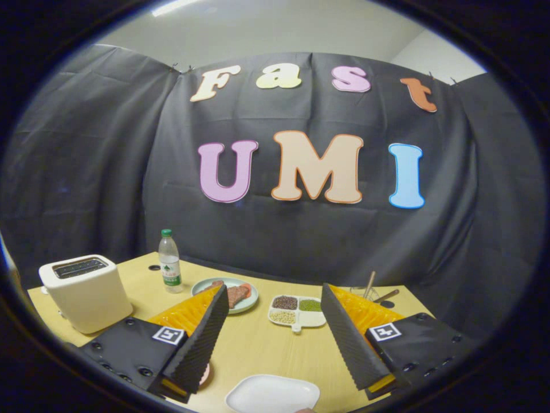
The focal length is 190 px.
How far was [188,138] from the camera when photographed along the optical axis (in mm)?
819

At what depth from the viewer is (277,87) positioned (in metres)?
0.747

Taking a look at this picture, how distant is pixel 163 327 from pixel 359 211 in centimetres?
70.5

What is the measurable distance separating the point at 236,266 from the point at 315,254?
0.353 metres

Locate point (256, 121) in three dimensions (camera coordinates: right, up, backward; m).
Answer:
(-0.081, 0.432, -0.750)

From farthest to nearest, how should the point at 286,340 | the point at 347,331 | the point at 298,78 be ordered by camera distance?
the point at 298,78
the point at 286,340
the point at 347,331

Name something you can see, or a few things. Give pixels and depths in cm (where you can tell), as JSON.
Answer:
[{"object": "white rectangular plate", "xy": [272, 393]}, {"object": "pale green plate", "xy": [251, 302], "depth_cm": 47.7}, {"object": "white toaster", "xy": [86, 292]}, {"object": "wooden table", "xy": [250, 344], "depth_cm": 31.0}, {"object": "clear water bottle", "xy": [169, 261]}]

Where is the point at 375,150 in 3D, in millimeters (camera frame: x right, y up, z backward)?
(402, 263, -649)

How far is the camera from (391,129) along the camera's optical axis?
637 mm

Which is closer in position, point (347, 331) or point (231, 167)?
point (347, 331)

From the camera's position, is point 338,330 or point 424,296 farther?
point 424,296

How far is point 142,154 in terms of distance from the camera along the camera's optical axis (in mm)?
809

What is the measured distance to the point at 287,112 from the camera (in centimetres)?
72.6

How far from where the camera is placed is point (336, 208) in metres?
0.677

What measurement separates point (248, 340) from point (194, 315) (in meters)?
0.368

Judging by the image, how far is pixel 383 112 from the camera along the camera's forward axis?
2.114ft

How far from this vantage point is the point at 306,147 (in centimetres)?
69.5

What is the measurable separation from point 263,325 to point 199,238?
56.6cm
